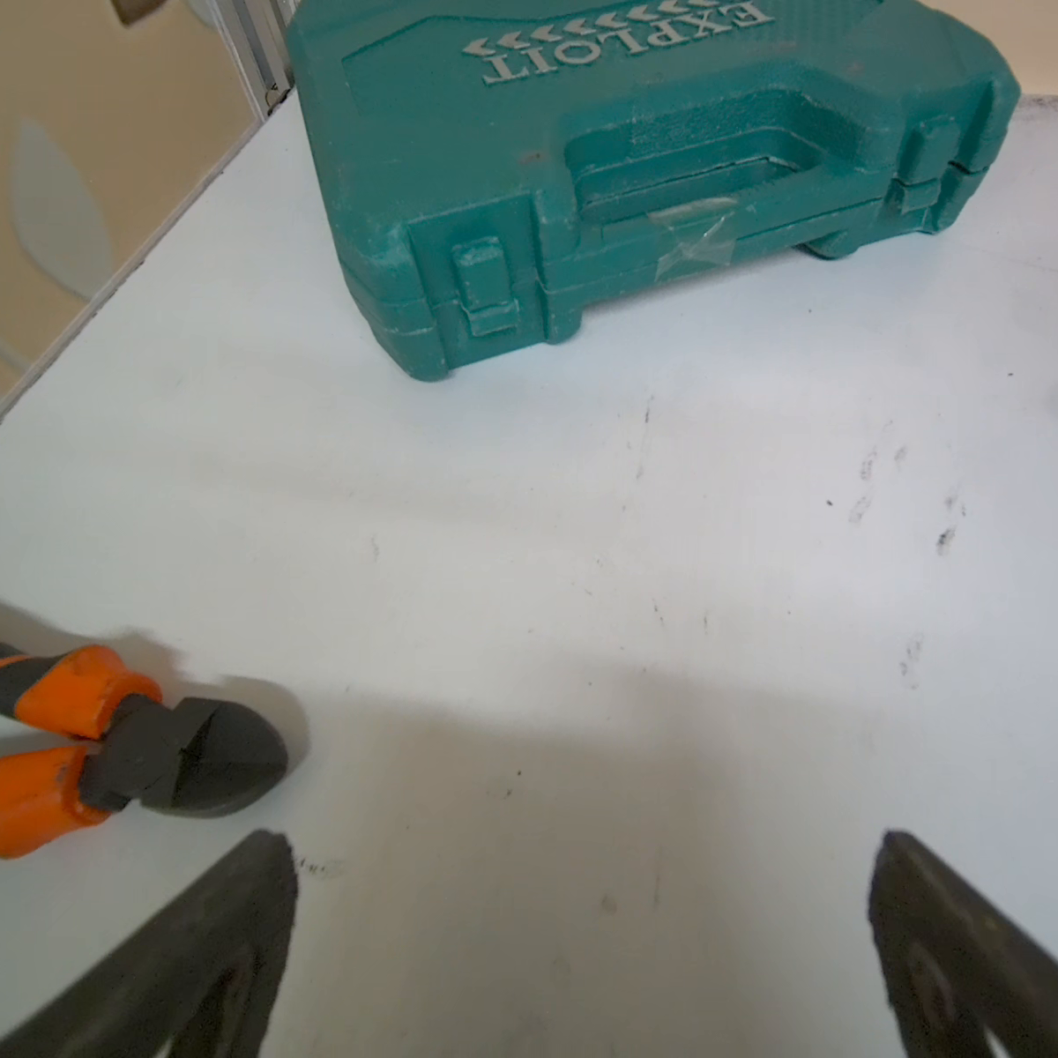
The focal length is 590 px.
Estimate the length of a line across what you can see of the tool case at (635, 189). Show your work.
Actual size ≈ 23.5 cm
Endpoints: (322, 189), (973, 189)
Size in the image = 973 - 322 = 651 px
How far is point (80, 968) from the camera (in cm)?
12.3
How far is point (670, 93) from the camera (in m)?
0.203
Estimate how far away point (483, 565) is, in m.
0.171
